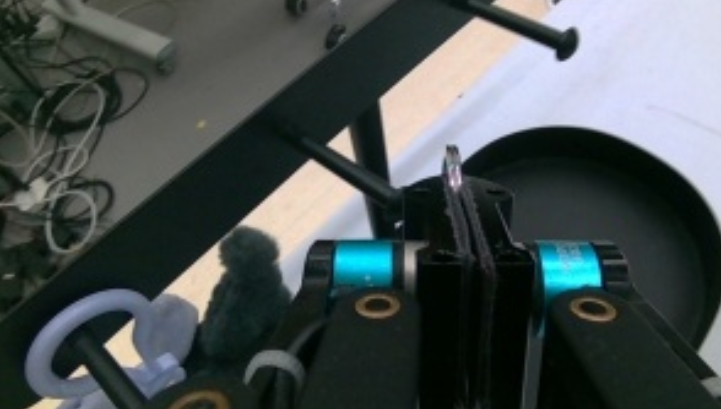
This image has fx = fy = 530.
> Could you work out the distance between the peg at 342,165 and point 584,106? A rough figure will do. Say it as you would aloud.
Thirty centimetres.
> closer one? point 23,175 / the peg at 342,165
The peg at 342,165.
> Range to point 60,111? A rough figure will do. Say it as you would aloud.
One hundred thirty-nine centimetres.
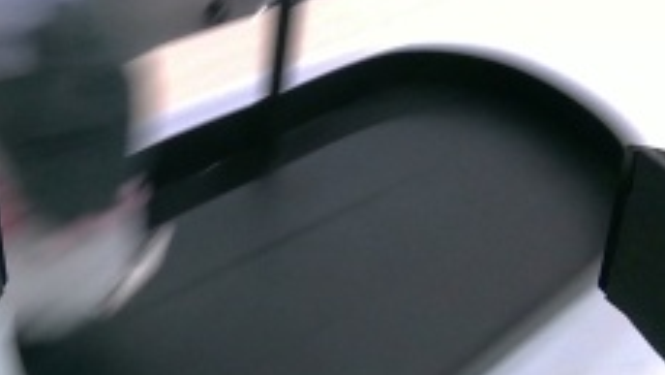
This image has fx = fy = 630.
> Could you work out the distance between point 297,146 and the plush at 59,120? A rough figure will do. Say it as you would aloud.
Seventeen centimetres.
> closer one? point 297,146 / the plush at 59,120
The plush at 59,120.
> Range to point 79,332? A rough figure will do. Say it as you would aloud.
Twenty-four centimetres.
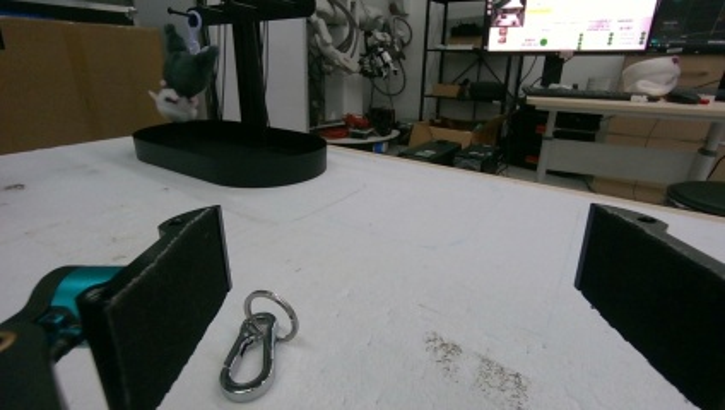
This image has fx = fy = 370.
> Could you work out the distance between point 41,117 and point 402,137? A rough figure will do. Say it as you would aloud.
Two hundred forty-one centimetres.
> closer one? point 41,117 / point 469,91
Point 41,117.
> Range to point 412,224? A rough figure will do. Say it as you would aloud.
Thirty-one centimetres.
